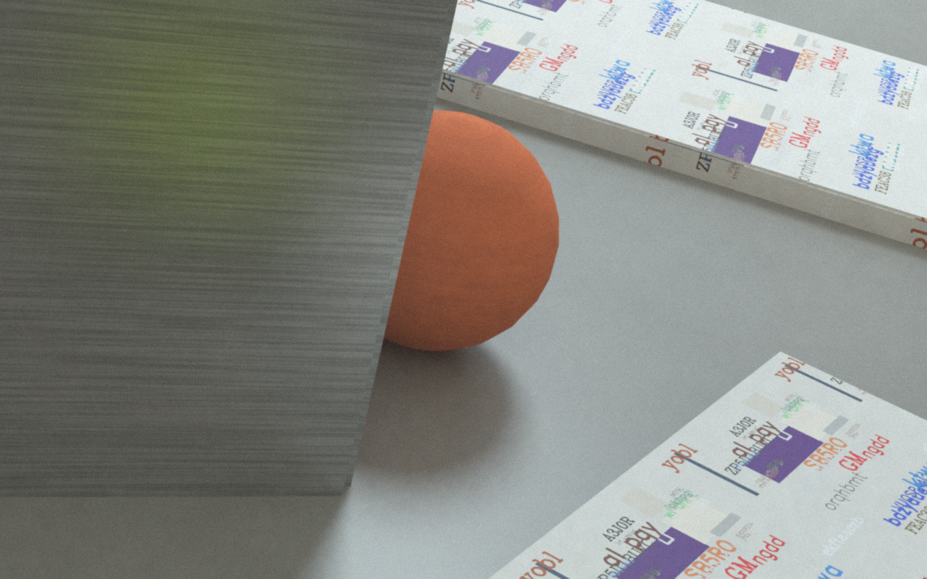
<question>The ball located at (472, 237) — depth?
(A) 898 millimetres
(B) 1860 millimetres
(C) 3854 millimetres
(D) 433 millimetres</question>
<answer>D</answer>
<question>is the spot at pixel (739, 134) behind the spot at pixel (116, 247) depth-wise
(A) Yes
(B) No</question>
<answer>A</answer>
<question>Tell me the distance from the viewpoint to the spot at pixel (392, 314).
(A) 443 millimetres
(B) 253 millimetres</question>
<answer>A</answer>
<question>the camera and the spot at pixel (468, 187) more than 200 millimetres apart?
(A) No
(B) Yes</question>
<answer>B</answer>
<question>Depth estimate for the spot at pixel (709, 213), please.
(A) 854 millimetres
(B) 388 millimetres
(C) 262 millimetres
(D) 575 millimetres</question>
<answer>D</answer>
